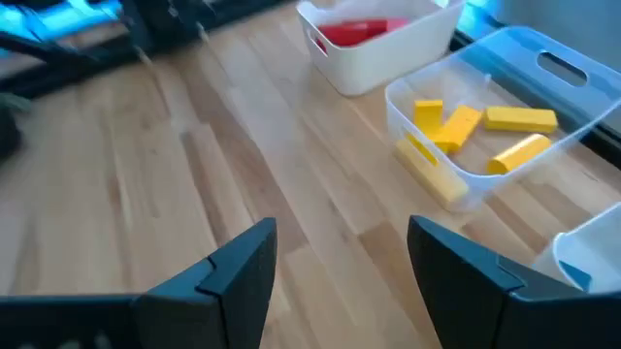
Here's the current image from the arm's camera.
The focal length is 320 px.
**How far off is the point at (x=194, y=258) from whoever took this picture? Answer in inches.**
Roughly 13 in.

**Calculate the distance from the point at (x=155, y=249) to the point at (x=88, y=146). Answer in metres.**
Roughly 0.22 m.

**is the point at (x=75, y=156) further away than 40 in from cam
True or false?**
False.

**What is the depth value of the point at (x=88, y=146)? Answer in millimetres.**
Close to 441 mm.

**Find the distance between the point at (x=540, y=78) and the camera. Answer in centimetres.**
Maybe 36 cm.

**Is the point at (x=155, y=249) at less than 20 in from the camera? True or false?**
True.

